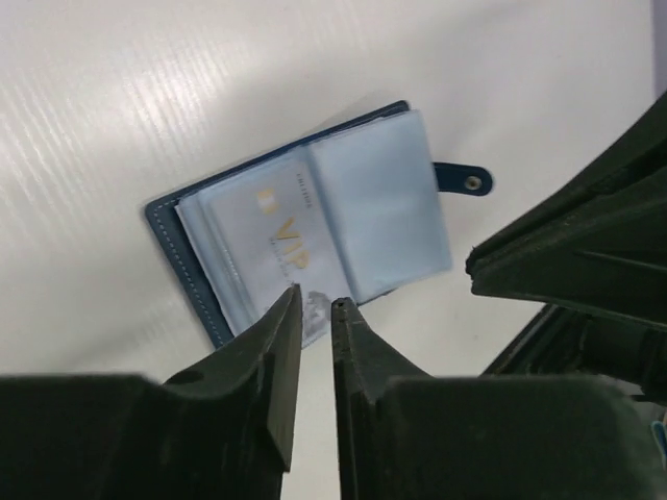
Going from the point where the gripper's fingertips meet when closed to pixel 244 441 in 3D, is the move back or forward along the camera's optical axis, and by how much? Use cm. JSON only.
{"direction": "back", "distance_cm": 9.5}

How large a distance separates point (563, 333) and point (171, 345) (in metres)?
0.389

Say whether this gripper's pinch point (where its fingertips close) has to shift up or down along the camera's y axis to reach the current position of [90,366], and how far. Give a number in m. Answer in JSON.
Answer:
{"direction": "down", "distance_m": 0.027}

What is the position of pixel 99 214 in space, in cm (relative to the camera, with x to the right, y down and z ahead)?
(-9.6, -1.7, 16.3)

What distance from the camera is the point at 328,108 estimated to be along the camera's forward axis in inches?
8.78

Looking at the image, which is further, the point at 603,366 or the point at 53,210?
the point at 603,366

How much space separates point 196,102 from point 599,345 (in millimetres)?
439

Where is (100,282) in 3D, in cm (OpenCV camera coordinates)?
(-9.7, 1.1, 16.6)

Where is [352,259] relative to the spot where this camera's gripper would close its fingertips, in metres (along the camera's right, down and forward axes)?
(0.016, -0.016, 0.080)

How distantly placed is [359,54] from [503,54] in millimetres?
150

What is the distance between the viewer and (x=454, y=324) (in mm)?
313

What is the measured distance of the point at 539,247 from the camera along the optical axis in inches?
5.45

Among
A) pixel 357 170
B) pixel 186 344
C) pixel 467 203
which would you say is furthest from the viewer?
pixel 467 203

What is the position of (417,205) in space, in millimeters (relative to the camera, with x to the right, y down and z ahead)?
(48, -29, 241)

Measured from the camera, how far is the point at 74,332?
0.162 metres

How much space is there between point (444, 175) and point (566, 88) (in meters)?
0.211

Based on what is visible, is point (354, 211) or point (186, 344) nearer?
point (186, 344)

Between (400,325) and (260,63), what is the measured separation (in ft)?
0.593

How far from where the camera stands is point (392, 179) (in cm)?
22.9

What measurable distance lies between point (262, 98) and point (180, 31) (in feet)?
0.145

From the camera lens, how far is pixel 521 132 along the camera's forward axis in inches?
13.41

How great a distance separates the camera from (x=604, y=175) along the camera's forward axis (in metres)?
0.136

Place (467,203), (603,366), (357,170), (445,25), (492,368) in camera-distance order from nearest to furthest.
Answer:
(357,170) → (445,25) → (467,203) → (492,368) → (603,366)

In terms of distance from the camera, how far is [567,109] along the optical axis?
1.264 ft

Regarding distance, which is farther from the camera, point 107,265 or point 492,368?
point 492,368

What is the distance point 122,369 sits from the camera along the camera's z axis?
174mm

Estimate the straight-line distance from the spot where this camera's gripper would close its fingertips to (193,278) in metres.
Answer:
0.068
